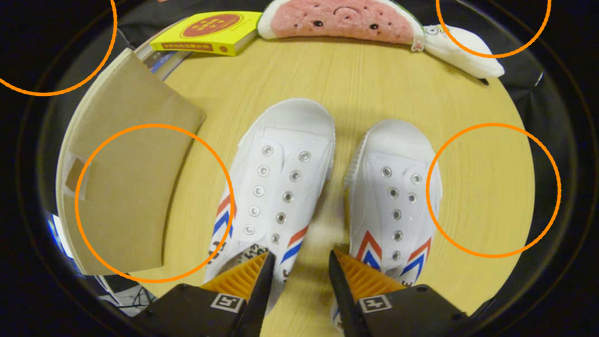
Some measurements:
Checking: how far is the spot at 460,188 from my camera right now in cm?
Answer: 15.3 cm
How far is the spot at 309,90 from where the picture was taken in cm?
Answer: 20.6 cm
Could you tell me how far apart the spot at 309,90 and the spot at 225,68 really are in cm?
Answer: 16.4 cm
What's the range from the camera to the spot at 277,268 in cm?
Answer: 11.9 cm
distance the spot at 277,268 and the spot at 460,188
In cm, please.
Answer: 22.8 cm
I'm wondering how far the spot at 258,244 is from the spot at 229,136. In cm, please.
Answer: 14.4 cm
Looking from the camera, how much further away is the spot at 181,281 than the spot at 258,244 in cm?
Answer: 3.5 cm
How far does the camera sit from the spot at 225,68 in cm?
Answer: 23.9 cm
